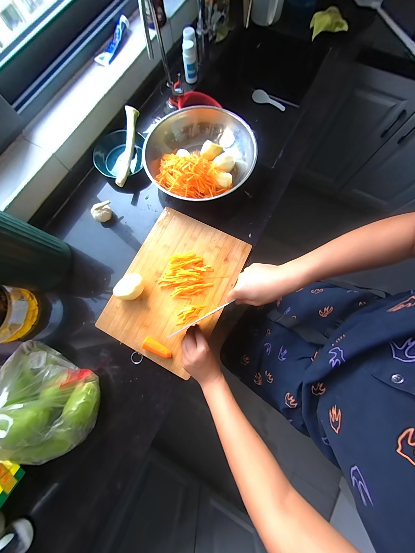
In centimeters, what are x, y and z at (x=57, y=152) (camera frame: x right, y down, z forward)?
(-41.5, -34.5, 52.7)

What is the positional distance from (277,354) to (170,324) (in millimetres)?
258

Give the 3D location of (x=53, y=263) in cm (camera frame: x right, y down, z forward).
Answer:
(-38.1, -3.3, 46.9)

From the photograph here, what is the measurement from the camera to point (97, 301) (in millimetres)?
787

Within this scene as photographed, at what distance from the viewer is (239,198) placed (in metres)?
0.562

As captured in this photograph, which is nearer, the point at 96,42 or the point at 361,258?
the point at 361,258

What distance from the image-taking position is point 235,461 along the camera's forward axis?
30.3cm

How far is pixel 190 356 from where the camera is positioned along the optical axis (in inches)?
15.25

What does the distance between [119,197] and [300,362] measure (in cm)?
66.1

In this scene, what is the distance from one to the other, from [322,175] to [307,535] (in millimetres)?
1469

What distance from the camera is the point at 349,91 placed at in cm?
84.7

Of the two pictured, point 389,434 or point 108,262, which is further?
point 108,262

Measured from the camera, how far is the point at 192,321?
1.539 feet

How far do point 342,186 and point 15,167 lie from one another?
1560 mm

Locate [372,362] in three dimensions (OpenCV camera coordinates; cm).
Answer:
(19.9, 10.4, 23.0)

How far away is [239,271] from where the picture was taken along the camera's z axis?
0.495m

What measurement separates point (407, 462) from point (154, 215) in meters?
0.621

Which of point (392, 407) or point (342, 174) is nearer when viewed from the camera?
point (392, 407)

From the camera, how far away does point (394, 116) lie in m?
0.834

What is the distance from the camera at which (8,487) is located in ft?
1.225

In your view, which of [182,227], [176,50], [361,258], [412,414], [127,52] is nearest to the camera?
[412,414]

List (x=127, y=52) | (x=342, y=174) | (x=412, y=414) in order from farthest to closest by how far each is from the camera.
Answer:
1. (x=342, y=174)
2. (x=127, y=52)
3. (x=412, y=414)

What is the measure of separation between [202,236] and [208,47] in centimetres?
71.8
